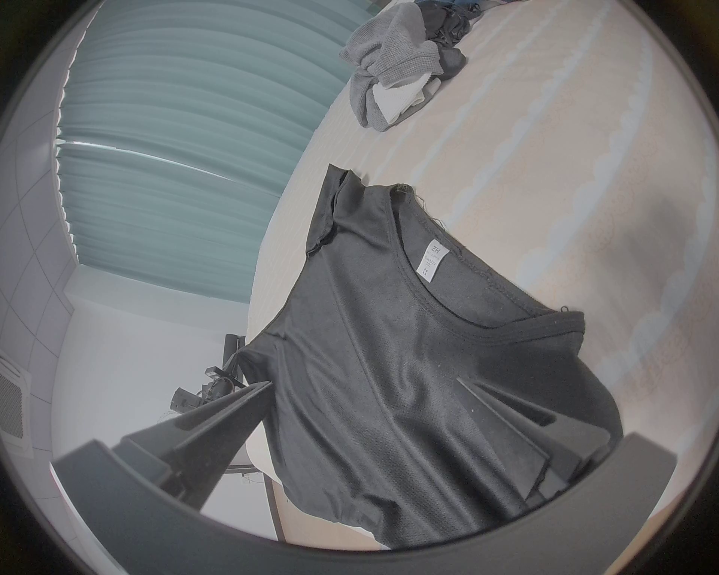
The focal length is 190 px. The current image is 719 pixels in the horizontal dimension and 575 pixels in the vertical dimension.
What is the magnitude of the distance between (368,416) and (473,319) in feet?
0.435

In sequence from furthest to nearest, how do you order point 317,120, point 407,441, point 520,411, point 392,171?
1. point 317,120
2. point 392,171
3. point 407,441
4. point 520,411

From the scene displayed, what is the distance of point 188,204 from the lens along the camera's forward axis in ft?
4.039

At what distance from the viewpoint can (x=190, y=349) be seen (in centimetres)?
188.0

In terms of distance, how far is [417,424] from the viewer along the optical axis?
0.389 ft

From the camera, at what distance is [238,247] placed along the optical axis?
1722 mm

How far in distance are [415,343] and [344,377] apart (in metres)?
0.109

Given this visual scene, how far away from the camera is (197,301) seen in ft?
6.568

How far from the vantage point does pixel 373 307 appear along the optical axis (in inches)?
7.72

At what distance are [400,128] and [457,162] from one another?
0.466ft

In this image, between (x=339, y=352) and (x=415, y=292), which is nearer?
(x=415, y=292)

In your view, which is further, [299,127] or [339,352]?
[299,127]

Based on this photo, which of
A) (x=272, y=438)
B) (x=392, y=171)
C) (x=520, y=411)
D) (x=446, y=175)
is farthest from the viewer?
(x=272, y=438)

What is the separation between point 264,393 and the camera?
0.266ft

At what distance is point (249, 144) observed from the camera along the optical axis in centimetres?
106.3

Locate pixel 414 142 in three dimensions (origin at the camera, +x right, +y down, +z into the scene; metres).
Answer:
(0.068, -0.177, 0.196)

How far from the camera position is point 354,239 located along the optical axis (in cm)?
25.5

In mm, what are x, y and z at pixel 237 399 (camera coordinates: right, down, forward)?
(-51, 47, 67)

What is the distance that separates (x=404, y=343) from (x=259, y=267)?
1146mm

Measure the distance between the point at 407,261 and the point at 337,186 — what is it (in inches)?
7.29

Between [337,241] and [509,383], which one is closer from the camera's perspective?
[509,383]

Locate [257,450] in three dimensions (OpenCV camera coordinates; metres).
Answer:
(-0.345, 0.555, 0.493)

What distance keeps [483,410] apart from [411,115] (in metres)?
0.328
